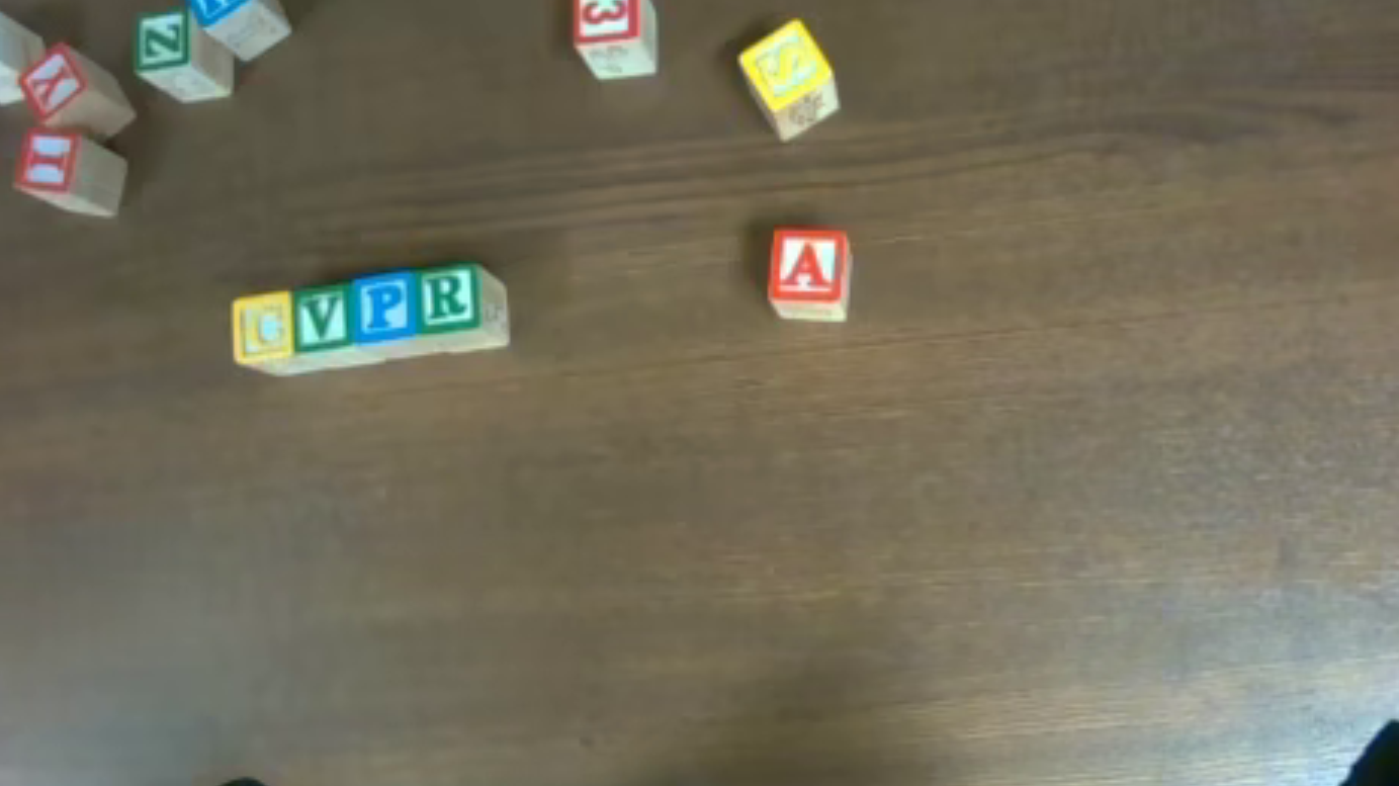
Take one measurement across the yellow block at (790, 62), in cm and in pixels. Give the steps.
Physical span ≈ 3.1 cm
Edge pixels: (754, 85), (817, 47)
Span in pixels = √((817 − 754)² + (85 − 47)²) = 74 px
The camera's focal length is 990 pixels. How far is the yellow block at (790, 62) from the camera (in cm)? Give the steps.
Depth = focal length × physical span ÷ span in pixels = 990 × 3.1 ÷ 74 = 41.5 cm
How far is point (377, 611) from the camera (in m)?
0.455
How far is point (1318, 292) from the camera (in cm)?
40.2
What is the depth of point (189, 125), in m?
0.496
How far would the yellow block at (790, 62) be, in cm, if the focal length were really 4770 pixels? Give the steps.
Depth = focal length × physical span ÷ span in pixels = 4770 × 3.1 ÷ 74 = 199.8 cm
